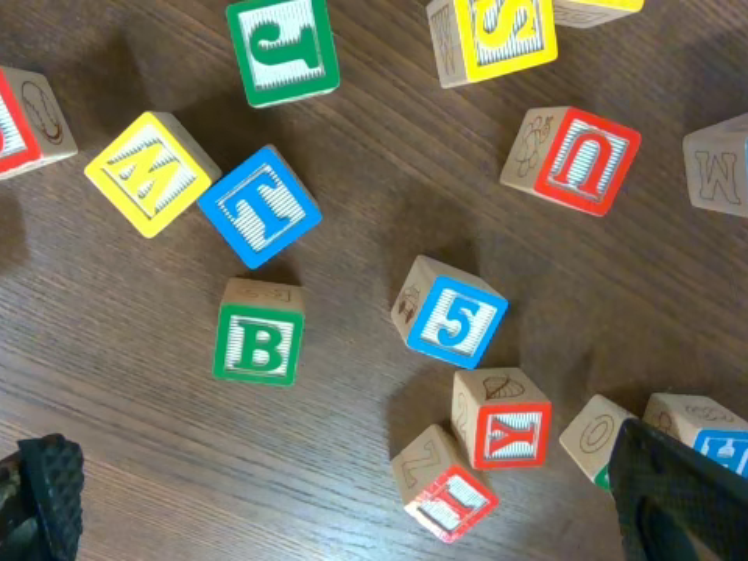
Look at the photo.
Is the list [the yellow block at <145, 172>, the green block at <279, 28>] already sorted by image x from smallest to largest, with x growing rightward?
Answer: yes
If the blue-topped block at <259, 208> were pushed sideways until it fit snugly against the yellow block at <145, 172>, which way would it travel in the photo, right or left?
Answer: left
To drag a selection box from the center of the green block at <279, 28> to the center of the blue-topped block at <259, 208> in top-origin pixel coordinates, would the y displacement be negative or positive?
Answer: positive
